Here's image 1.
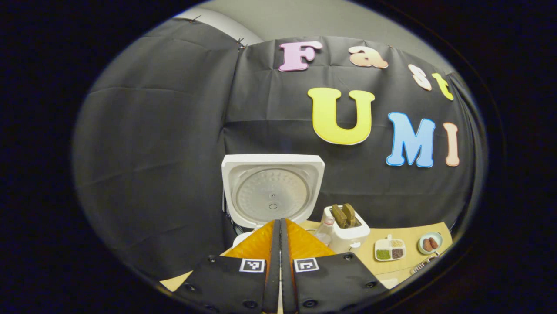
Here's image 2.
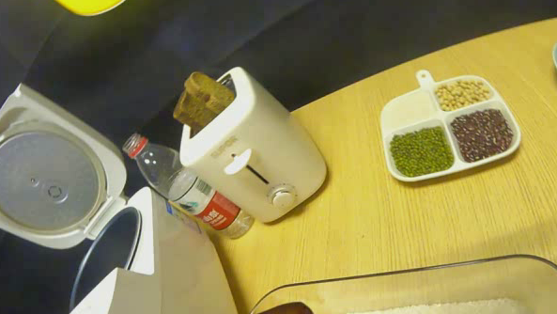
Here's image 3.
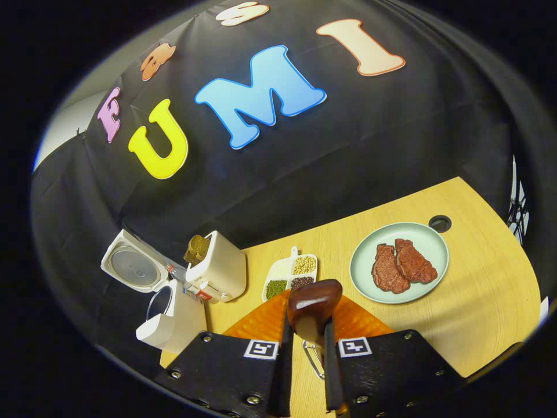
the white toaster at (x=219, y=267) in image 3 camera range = 0.491 metres
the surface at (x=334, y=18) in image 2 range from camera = 0.505 metres
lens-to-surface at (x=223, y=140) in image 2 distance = 0.323 metres
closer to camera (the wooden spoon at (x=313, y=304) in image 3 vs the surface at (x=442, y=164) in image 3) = the wooden spoon at (x=313, y=304) in image 3
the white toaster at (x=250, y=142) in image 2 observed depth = 0.327 metres
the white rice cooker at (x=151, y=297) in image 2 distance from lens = 0.202 metres
